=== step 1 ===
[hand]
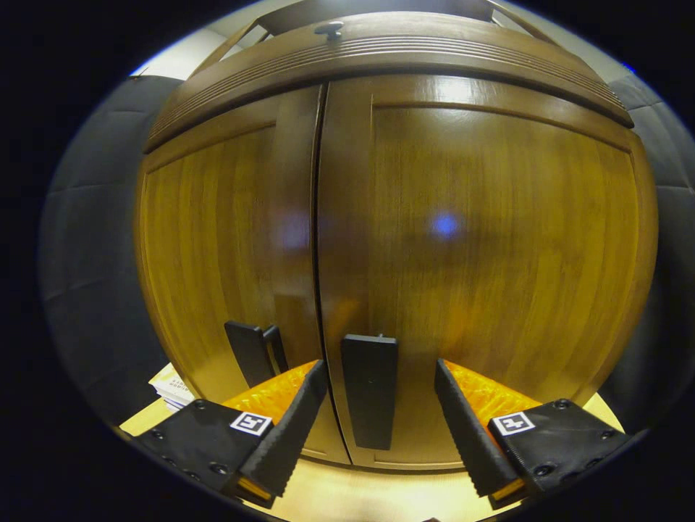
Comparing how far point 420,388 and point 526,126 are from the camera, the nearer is point 526,126.
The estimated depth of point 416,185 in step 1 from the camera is 11 cm.
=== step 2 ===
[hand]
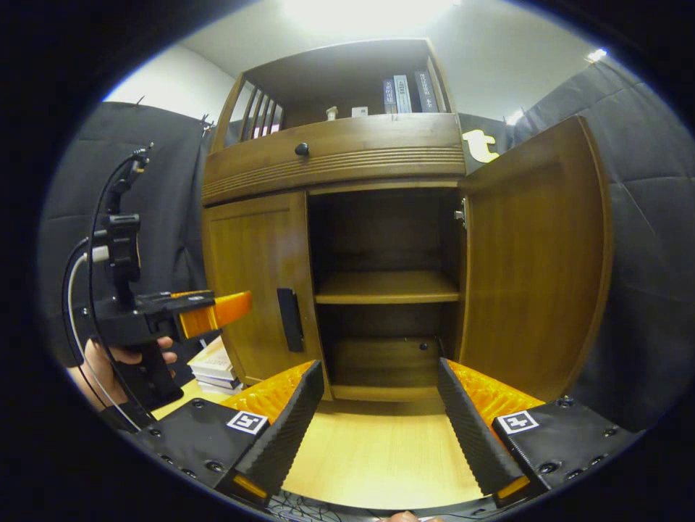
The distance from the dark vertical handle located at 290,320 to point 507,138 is 116 cm.
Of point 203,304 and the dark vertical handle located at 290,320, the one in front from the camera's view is point 203,304.
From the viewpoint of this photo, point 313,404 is 11 cm away.
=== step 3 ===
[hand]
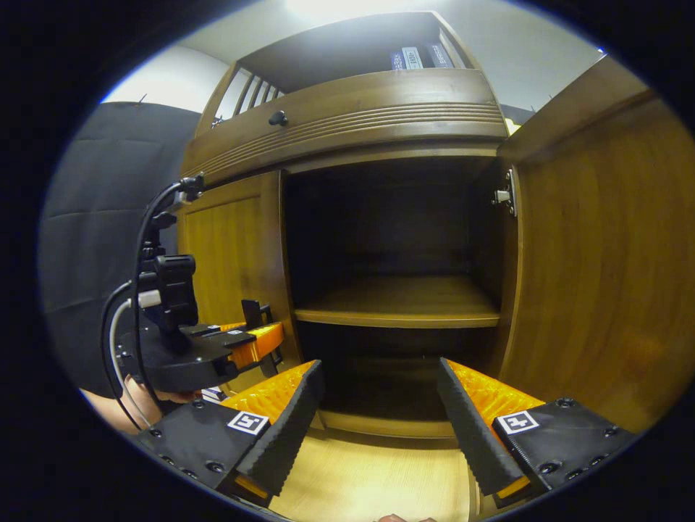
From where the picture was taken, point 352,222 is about 63 cm away.
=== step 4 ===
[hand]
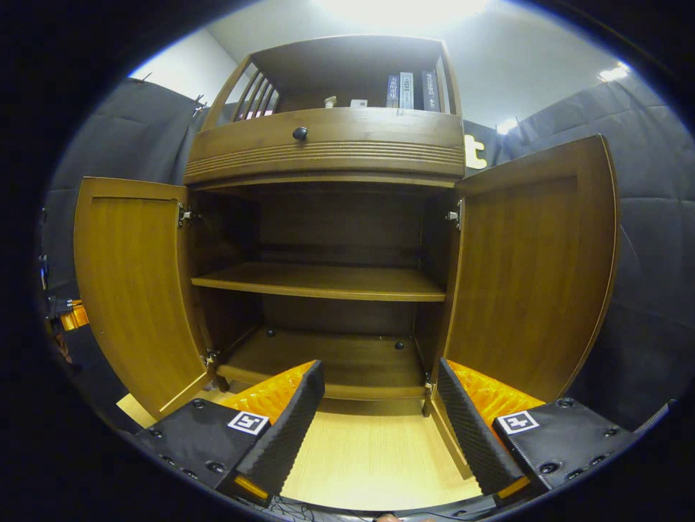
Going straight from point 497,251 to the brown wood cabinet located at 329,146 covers 32 cm.
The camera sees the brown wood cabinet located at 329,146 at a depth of 35 cm.
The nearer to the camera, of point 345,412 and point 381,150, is point 381,150.
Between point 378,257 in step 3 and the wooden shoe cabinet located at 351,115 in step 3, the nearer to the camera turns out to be the wooden shoe cabinet located at 351,115 in step 3.
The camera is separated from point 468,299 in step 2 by 31 cm.
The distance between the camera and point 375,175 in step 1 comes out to 11 cm.
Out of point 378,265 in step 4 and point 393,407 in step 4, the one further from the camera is point 378,265 in step 4.
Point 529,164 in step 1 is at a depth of 9 cm.
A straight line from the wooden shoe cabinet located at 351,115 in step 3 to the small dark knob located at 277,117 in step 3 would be 10 cm long.
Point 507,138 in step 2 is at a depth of 73 cm.
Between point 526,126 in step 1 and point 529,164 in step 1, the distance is 3 cm.
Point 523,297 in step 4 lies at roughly 17 cm from the camera.
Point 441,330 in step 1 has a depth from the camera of 12 cm.
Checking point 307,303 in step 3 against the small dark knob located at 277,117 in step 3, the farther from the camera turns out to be point 307,303 in step 3.
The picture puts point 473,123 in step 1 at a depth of 9 cm.
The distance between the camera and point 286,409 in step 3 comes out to 8 cm.
